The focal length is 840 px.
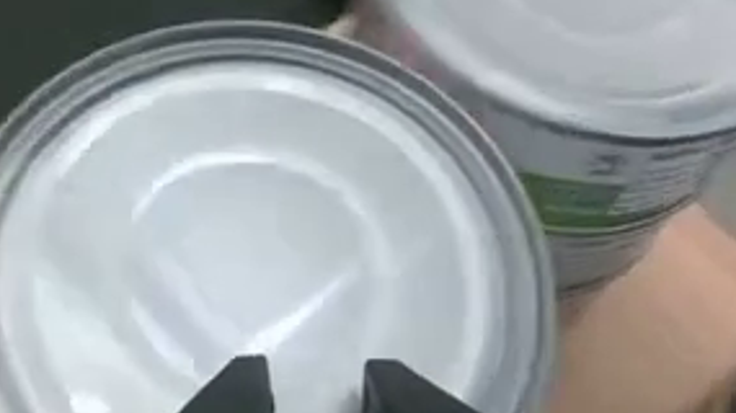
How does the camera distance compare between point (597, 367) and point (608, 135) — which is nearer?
point (608, 135)

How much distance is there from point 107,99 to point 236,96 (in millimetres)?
20

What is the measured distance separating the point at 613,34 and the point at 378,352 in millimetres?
76

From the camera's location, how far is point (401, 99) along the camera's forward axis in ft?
0.442

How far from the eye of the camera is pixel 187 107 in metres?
0.128

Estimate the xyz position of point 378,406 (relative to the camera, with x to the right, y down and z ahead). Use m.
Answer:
(0.001, 0.023, 0.095)

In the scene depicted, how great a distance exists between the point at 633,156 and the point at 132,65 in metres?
0.084

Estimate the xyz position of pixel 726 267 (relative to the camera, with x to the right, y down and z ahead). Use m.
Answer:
(0.096, 0.017, 0.246)

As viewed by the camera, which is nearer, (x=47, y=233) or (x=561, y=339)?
(x=47, y=233)

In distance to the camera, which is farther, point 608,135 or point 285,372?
point 608,135

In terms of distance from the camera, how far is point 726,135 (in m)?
0.151

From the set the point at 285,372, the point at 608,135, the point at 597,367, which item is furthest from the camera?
the point at 597,367

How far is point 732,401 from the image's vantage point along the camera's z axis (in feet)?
0.552

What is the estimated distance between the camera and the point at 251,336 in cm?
11.4

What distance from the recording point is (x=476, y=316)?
0.122 m

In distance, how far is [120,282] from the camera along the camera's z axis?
114 millimetres

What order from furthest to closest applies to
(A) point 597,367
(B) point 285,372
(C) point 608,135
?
1. (A) point 597,367
2. (C) point 608,135
3. (B) point 285,372

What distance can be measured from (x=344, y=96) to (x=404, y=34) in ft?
0.079

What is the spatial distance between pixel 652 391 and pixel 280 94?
0.461 feet

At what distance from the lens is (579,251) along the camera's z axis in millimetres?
177

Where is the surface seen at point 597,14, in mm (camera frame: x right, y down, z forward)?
(40, -34, 158)

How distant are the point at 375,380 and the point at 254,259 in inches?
1.15

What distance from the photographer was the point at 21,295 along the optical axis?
4.35 inches
